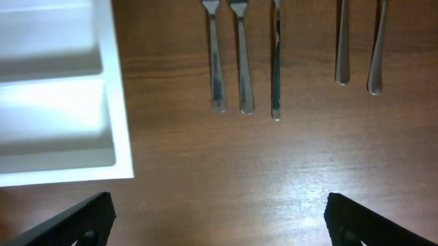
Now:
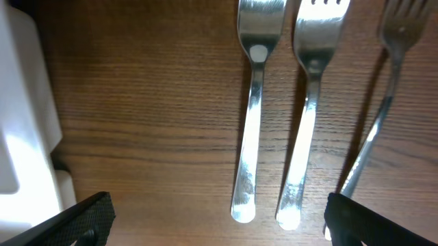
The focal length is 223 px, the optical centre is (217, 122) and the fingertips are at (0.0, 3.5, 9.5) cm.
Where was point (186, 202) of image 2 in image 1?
[185, 104]
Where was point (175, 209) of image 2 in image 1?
[179, 111]
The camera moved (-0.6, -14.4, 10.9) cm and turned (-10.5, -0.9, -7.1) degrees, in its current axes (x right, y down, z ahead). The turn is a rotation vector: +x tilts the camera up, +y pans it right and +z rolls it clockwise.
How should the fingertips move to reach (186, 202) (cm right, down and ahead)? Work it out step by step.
In image 1: (185, 104)
Lens distortion: small
With the camera's turn undone = (185, 104) rotated by (10.5, 0.9, 7.1) degrees = (193, 58)
Parallax in y = 58 − 202 = -144 px
Pixels from centre = 58 − 122 = -64 px
Depth = (focal length × move down − pixels from centre × move ahead) / parallax = (223 × (-14.4) − (-64) × 10.9) / (-144) = (-3211.2 − (-697.6)) / (-144) = -2513.6 / (-144) = 17.5 cm
Right of the camera = (x − centre x) × depth / focal length = (186 − 217) × 17.5 / 223 = -2.4 cm
Down from the camera = (y − centre y) × depth / focal length = (202 − 122) × 17.5 / 223 = 6.3 cm
Offset = (right, down, depth) − fingertips = (-2.4, 6.3, 17.5) − (0.0, 3.5, 9.5) = (-2.4, 2.8, 8.0) cm
Is that point where the fingertips would close? no
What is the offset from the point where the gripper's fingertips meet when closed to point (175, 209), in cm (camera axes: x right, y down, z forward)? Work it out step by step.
In image 1: (179, 111)
Lens distortion: small
With the camera's turn undone = (179, 111) rotated by (10.5, 0.9, 7.1) degrees = (186, 65)
Parallax in y = 65 − 209 = -144 px
Pixels from centre = 65 − 122 = -57 px
Depth = (focal length × move down − pixels from centre × move ahead) / parallax = (223 × (-14.4) − (-57) × 10.9) / (-144) = (-3211.2 − (-621.3)) / (-144) = -2589.9 / (-144) = 18.0 cm
Right of the camera = (x − centre x) × depth / focal length = (175 − 217) × 18.0 / 223 = -3.4 cm
Down from the camera = (y − centre y) × depth / focal length = (209 − 122) × 18.0 / 223 = 7.0 cm
Offset = (right, down, depth) − fingertips = (-3.4, 7.0, 18.0) − (0.0, 3.5, 9.5) = (-3.4, 3.5, 8.5) cm
Is that point where the fingertips would close? no
